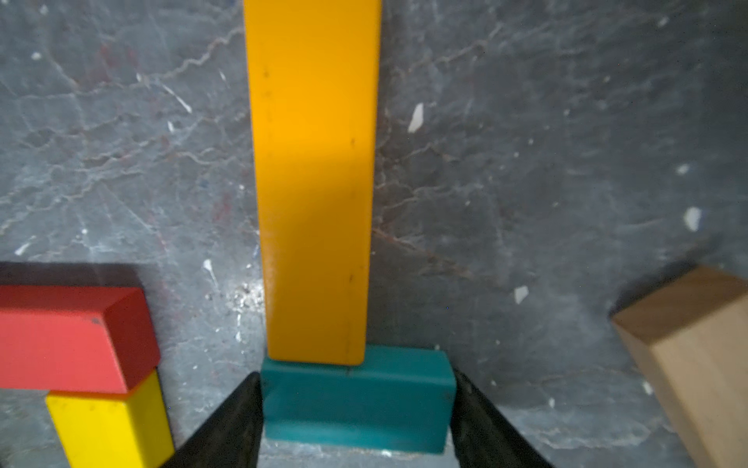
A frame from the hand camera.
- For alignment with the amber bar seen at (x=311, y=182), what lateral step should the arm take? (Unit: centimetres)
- left 1.4 centimetres
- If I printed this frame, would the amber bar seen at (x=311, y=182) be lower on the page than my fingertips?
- no
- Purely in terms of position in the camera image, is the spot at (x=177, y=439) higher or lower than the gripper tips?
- lower
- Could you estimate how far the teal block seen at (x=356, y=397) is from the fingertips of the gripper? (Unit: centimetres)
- 1.5 centimetres
